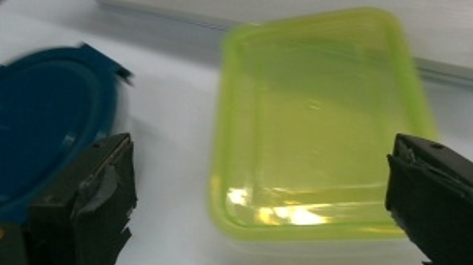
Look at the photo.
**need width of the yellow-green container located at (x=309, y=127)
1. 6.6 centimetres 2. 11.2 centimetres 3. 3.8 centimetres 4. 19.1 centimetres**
2

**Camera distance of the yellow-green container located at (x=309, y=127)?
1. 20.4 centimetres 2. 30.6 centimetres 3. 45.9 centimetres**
1

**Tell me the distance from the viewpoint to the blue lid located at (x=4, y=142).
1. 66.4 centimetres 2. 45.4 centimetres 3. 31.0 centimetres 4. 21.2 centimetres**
4

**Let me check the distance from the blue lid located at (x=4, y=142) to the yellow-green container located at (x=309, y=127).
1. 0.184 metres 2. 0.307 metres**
1

